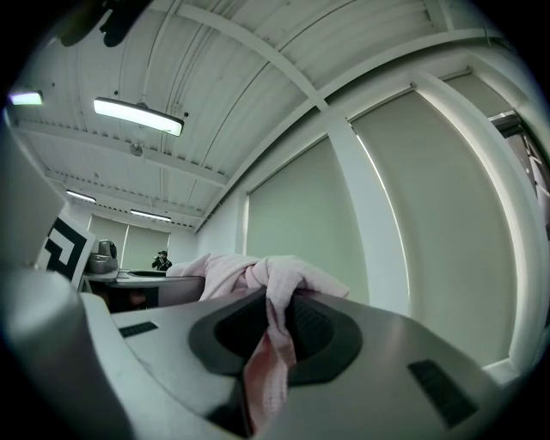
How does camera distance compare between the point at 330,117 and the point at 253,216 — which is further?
the point at 253,216

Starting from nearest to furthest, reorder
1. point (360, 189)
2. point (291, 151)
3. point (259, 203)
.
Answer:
point (360, 189), point (291, 151), point (259, 203)

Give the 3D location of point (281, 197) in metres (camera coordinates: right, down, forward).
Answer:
(0.046, -0.322, 1.517)

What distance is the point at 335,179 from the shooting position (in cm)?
102.7

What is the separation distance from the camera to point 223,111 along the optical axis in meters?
1.14

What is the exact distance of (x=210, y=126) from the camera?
4.241ft

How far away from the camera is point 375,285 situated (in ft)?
1.83

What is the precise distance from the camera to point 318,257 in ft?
3.29

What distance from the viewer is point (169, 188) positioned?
2.33 m

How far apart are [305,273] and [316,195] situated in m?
1.15

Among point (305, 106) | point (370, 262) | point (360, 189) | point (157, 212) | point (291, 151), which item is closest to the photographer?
point (370, 262)

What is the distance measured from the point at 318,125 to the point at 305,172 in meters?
0.52

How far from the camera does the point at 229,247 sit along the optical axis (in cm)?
194.7

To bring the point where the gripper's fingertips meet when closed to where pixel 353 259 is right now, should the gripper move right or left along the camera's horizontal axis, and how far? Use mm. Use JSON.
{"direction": "right", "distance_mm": 529}

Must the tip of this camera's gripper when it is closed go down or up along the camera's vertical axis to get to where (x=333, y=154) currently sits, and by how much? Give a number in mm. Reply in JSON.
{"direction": "up", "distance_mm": 721}

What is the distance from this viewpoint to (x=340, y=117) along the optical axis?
3.048 feet

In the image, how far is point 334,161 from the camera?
105.9 cm

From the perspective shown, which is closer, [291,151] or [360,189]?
[360,189]

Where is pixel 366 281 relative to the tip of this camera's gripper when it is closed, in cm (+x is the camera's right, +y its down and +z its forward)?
(57.9, 31.5, 58.9)

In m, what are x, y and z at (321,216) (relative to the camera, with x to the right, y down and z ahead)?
(0.375, -0.062, 1.060)

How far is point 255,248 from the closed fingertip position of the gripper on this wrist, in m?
1.63

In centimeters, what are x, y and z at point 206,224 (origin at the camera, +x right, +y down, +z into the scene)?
(-217.7, 1.4, 367.6)

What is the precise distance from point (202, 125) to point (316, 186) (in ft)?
5.23

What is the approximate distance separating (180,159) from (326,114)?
2.15 metres

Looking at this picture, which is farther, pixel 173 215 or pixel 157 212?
pixel 173 215

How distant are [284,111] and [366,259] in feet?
5.31

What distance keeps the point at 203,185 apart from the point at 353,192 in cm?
268.1
